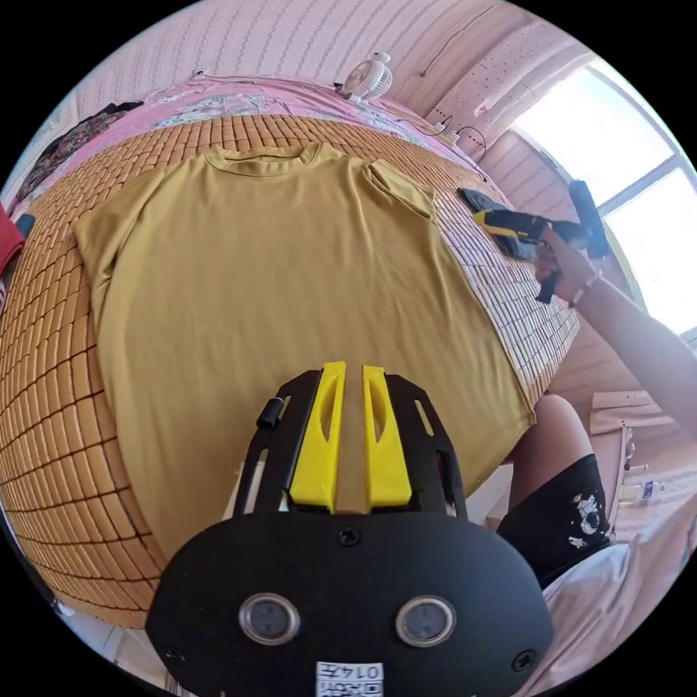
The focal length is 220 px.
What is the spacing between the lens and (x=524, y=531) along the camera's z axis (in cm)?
20.5

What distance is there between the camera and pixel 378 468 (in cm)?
6.6

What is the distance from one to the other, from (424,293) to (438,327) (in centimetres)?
4.8

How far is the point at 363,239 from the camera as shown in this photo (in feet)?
0.887

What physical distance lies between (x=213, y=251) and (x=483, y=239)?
0.537 meters

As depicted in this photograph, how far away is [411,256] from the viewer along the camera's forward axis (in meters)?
0.290

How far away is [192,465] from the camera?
131mm

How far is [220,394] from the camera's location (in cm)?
15.7

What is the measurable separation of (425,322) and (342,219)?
0.177 m

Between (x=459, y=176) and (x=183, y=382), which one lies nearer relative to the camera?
(x=183, y=382)

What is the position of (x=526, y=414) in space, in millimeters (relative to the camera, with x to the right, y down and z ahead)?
(298, 106, 284)

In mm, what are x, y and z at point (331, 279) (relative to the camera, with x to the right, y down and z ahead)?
(-19, -74, 231)

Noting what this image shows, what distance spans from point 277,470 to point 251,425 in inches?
4.34

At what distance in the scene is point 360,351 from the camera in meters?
0.213

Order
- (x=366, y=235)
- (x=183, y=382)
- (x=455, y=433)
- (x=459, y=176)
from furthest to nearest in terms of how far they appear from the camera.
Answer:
1. (x=459, y=176)
2. (x=366, y=235)
3. (x=455, y=433)
4. (x=183, y=382)

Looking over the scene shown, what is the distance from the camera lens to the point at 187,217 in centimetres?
19.4

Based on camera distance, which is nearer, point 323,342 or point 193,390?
point 193,390

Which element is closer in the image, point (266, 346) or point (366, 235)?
point (266, 346)

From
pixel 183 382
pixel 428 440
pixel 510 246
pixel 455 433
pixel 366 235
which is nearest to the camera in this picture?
pixel 428 440

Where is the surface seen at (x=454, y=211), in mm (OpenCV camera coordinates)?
(244, -327, 429)

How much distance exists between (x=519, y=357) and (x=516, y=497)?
26.3cm

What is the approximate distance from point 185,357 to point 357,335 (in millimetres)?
159

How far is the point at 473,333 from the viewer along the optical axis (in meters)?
0.281
